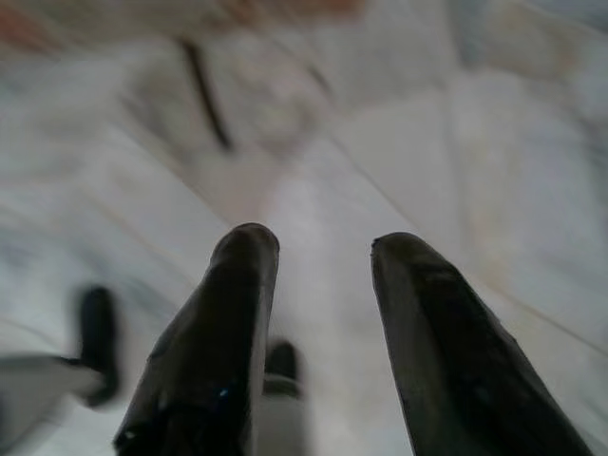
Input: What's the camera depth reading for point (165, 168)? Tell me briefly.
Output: From the viewpoint of this photo, point (165, 168) is 26.7 inches away.
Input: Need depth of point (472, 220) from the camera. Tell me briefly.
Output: Point (472, 220) sits 27.9 inches from the camera.
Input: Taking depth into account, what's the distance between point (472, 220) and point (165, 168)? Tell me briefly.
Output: Between point (472, 220) and point (165, 168), the distance is 22.3 inches.
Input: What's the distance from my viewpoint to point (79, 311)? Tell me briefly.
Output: Along the camera's viewing axis, point (79, 311) is 24.6 inches out.
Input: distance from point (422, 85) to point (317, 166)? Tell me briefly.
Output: In the real scene, point (422, 85) and point (317, 166) are separated by 11.0 inches, point to point.
